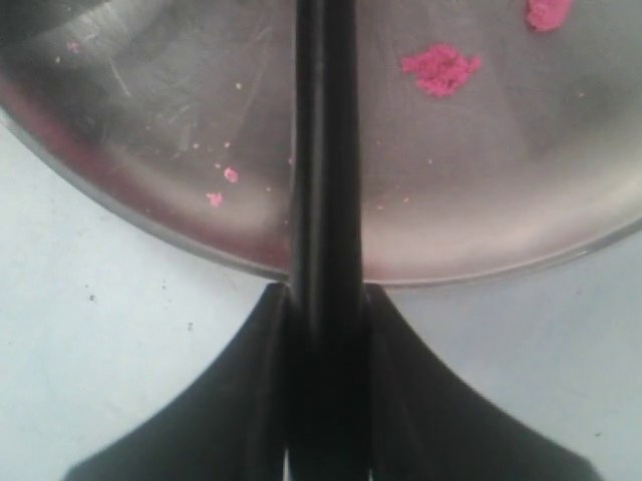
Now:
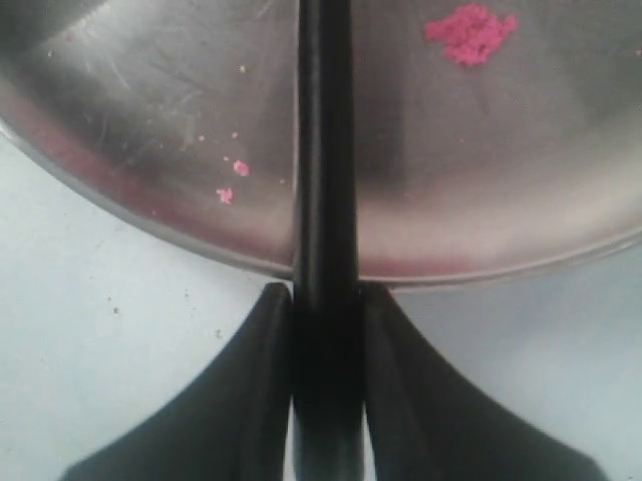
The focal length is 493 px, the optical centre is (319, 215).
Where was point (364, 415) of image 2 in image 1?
on the gripper
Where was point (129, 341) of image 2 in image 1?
[102, 328]
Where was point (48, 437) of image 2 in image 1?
[9, 421]
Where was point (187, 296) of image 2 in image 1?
[164, 287]
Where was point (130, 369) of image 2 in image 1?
[100, 356]
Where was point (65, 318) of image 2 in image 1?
[40, 302]
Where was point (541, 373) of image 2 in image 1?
[488, 381]
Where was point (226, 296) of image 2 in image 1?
[202, 290]
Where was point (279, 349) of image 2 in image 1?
on the gripper
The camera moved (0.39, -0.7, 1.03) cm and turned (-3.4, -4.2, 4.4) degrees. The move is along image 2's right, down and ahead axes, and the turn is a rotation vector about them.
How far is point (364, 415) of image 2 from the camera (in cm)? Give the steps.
Same point in image 1: it moves with the camera, so can't triangulate
Depth ≈ 6.8 cm
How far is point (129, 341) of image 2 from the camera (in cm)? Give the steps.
Same point in image 1: (102, 328)
Lens distortion: small
Corrected for the turn = (102, 328) rotated by (3.4, 4.2, -4.4) degrees = (154, 309)
Disparity in y = 309 - 341 = -32 px
Pixels from centre = 309 - 215 = 94 px
Depth = (focal length × move down - pixels from centre × move ahead) / disparity = (493 × (-0.7) - 94 × 1.03) / (-32) = (-345.1 - 96.82) / (-32) = -441.92 / (-32) = 13.8 cm
